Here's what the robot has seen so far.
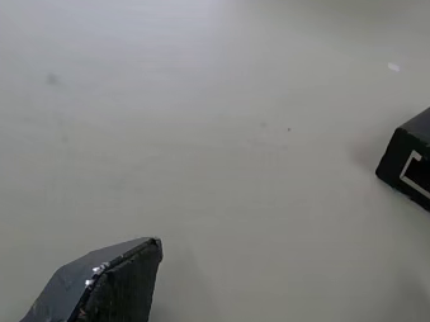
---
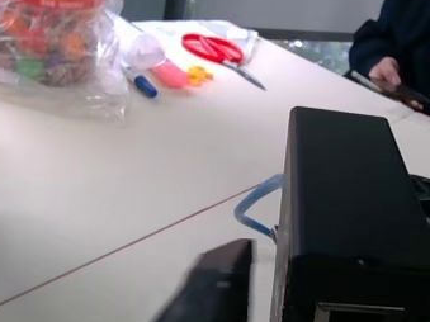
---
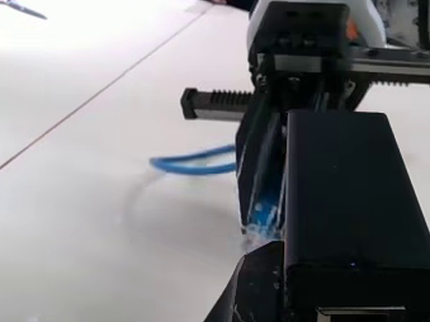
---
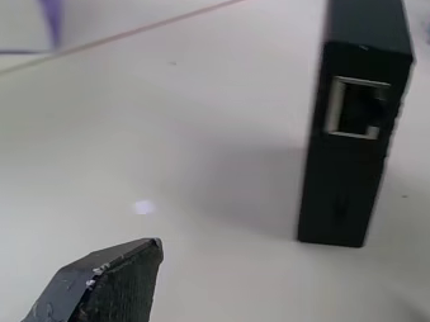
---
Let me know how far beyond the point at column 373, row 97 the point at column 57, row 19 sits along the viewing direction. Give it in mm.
123
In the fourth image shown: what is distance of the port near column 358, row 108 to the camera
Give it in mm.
114
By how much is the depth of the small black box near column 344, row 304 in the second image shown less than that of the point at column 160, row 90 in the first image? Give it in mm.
86
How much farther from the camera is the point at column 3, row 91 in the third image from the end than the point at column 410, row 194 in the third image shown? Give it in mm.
335
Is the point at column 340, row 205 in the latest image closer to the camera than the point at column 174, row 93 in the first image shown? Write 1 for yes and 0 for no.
1
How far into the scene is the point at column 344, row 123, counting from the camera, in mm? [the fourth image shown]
117
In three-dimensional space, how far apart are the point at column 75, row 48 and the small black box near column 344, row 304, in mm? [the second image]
407
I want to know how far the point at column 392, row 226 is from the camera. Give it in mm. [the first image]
135
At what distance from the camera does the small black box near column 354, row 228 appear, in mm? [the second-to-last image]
71
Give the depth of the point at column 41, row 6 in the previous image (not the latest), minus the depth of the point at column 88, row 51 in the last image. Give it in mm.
426
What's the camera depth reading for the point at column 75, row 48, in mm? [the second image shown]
443
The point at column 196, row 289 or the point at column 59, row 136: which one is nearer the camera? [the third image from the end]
point at column 196, row 289
